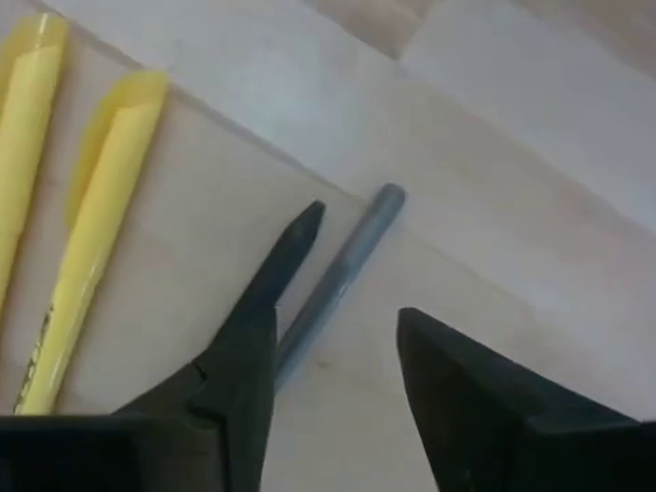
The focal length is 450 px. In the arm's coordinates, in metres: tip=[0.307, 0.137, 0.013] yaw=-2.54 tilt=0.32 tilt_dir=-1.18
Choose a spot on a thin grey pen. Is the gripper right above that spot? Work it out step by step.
Thin grey pen: pixel (312, 319)
Where the gripper would land: (327, 308)
Gap right in the picture ≈ -0.004 m
Gap up in the picture ≈ -0.003 m
Picture right, in the arm's axes = (cos(yaw), sin(yaw)) = (cos(-2.54), sin(-2.54)) = (-0.824, -0.566)
Picture up, in the arm's axes = (-sin(yaw), cos(yaw)) = (0.566, -0.824)
Move = gap right × picture right + gap up × picture up = -0.004 × (-0.824, -0.566) + (-0.003) × (0.566, -0.824) = (0.002, 0.005) m
Target = tip + move = (0.307, 0.137) + (0.002, 0.005) = (0.309, 0.142) m
Length of the move = √(0.002² + 0.005²) = 0.005 m
Lined up (within 0.02 m)? 0.005 < 0.02, so yes
